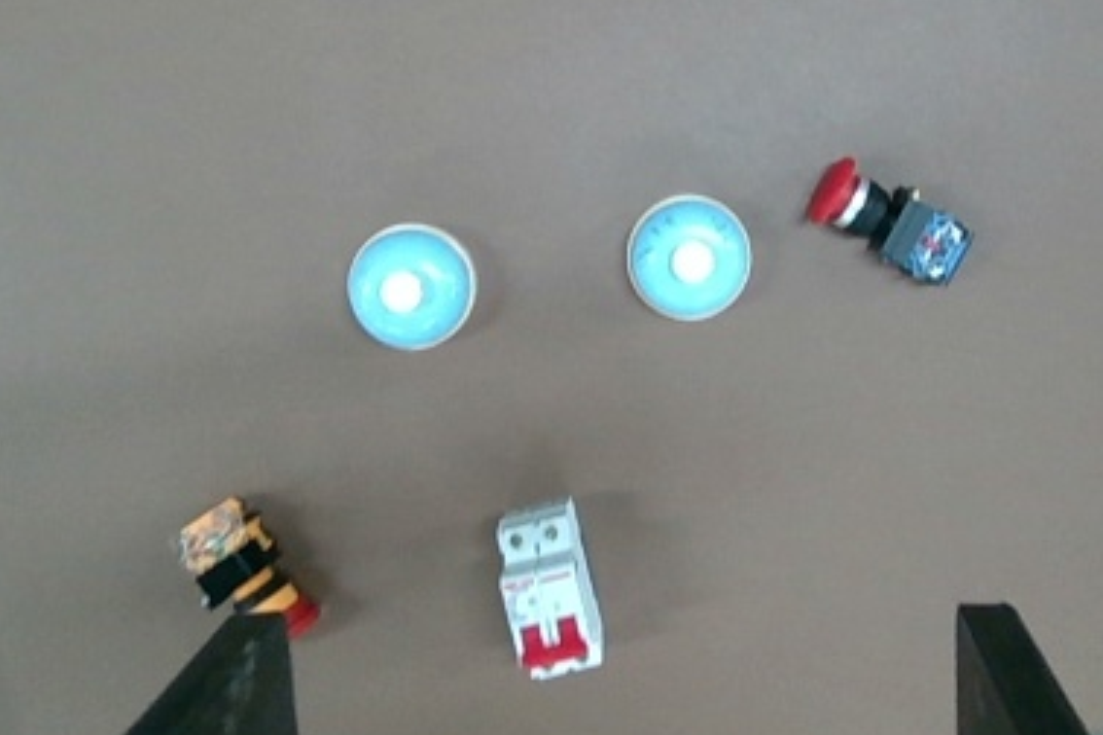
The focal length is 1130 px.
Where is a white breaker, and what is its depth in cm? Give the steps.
Pixel: (552, 608)
Endpoints: (527, 507), (566, 672)
Size in pixels = √((566 - 527)² + (672 - 507)²) = 170 px
True size ≈ 7.9 cm
Distance = focal length × true size / size in pixels = 1130 × 7.9 / 170 = 52.5 cm
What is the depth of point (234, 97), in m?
0.575
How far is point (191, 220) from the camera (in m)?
0.576
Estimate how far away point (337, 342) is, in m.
0.583
